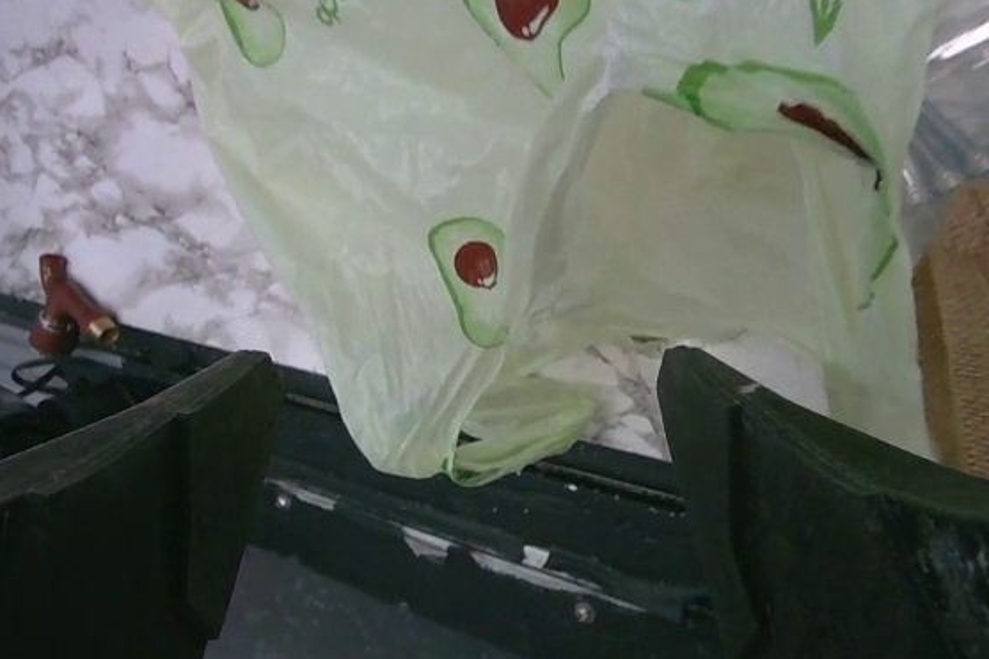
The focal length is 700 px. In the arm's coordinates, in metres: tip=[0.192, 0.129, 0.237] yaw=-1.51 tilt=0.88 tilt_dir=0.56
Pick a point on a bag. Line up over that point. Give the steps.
Bag: at (505, 164)
Going straight down, the gripper lands at: (712, 258)
Gap right in the picture ≈ -0.051 m
Gap up in the picture ≈ 0.044 m
Picture right, in the arm's axes = (cos(yaw), sin(yaw)) = (cos(-1.51), sin(-1.51)) = (0.061, -0.998)
Picture up, in the arm's axes = (-sin(yaw), cos(yaw)) = (0.998, 0.061)
Move = gap right × picture right + gap up × picture up = -0.051 × (0.061, -0.998) + 0.044 × (0.998, 0.061) = (0.041, 0.054) m
New position = tip + move = (0.192, 0.129) + (0.041, 0.054) = (0.233, 0.183) m
Length of the move = √(0.041² + 0.054²) = 0.068 m
Lined up before the move (within 0.02 m)? 0.068 ≥ 0.02, so no
